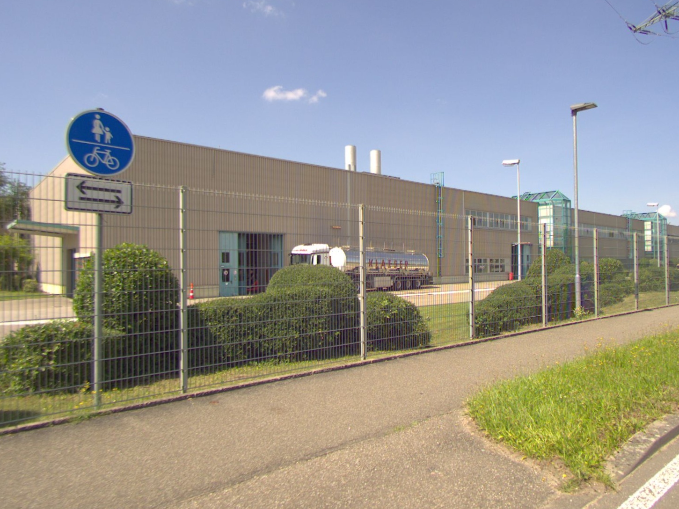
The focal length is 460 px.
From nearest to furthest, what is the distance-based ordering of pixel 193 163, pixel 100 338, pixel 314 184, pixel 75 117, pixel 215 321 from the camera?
pixel 75 117
pixel 100 338
pixel 215 321
pixel 193 163
pixel 314 184

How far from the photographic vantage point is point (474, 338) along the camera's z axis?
12.2 metres

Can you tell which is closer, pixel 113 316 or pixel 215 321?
pixel 113 316

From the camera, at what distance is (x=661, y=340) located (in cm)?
680

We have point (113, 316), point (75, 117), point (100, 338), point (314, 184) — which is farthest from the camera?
point (314, 184)

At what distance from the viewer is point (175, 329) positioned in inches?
311

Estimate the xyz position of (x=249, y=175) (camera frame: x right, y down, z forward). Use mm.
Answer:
(-6720, -5736, 35034)

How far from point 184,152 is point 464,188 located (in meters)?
32.4

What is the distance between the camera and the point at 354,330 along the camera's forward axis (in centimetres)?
984

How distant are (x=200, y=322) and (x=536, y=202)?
207 ft

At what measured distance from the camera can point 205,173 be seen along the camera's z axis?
108 ft

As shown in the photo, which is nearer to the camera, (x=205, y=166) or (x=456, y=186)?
(x=205, y=166)

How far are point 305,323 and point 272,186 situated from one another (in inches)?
1132

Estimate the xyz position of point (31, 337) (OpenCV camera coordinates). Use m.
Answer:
(-4.01, 1.03, 6.14)

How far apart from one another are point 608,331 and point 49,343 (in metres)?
9.22

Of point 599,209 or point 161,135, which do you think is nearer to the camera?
point 161,135

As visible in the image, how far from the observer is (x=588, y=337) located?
8063 millimetres

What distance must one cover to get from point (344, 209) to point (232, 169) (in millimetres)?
10932

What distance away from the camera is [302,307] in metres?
8.57

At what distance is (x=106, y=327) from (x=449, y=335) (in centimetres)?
911

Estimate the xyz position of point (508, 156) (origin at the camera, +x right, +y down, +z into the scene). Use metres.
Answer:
(9.28, -5.16, 25.34)

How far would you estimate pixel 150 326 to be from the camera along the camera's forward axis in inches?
304

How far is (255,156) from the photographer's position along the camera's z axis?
116 ft
